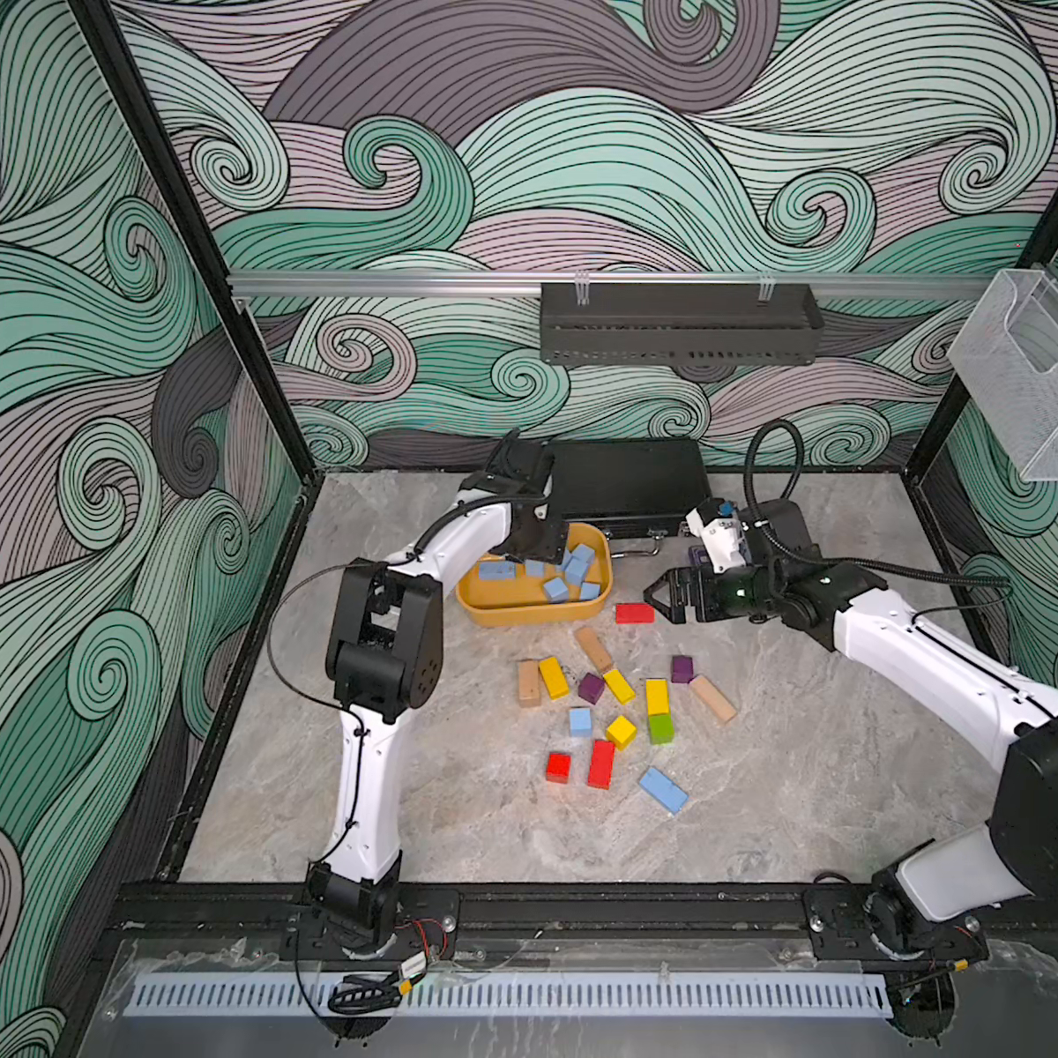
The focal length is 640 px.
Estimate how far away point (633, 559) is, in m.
1.11
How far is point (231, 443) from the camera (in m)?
1.03
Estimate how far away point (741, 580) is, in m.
0.73
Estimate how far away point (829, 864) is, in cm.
79.5
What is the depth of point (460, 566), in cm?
66.0
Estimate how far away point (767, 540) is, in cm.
65.3
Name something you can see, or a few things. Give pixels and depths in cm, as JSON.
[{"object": "red long block", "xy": [601, 751], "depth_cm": 88.6}, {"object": "yellow block", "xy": [616, 684], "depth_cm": 94.2}, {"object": "yellow cube", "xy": [622, 731], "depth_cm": 88.4}, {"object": "red cube", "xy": [558, 767], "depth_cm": 86.7}, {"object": "green cube", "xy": [662, 730], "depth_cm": 90.8}, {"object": "purple cube", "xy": [592, 687], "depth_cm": 93.1}]
